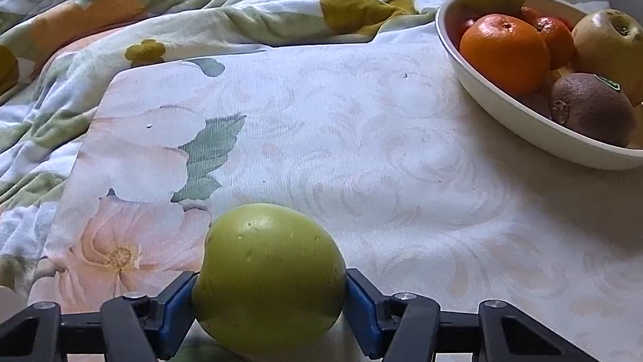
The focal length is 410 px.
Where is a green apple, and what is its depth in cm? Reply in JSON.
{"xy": [271, 282], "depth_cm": 11.7}
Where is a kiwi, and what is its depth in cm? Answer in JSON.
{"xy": [590, 105], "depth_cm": 16.4}
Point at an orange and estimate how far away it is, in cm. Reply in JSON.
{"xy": [501, 46], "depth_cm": 19.8}
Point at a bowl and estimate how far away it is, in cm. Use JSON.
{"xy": [480, 93], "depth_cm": 20.4}
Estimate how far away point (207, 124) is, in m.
0.24
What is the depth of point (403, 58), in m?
0.27
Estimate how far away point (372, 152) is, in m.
0.21
